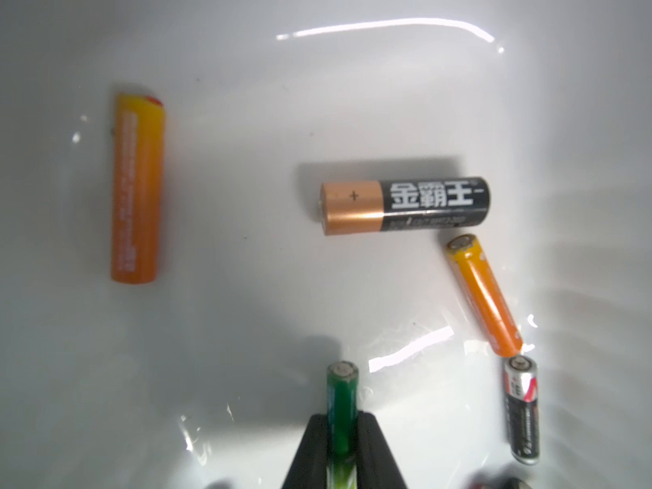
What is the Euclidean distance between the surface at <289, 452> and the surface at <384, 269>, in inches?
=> 2.7
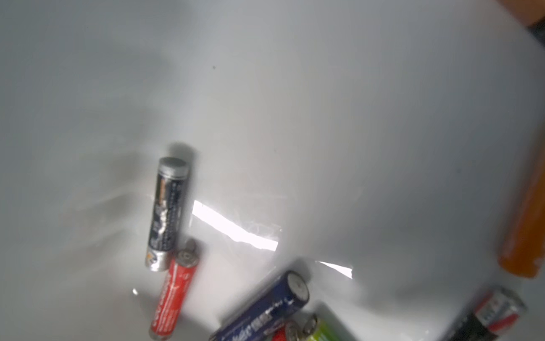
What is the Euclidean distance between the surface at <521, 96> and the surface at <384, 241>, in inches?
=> 2.2
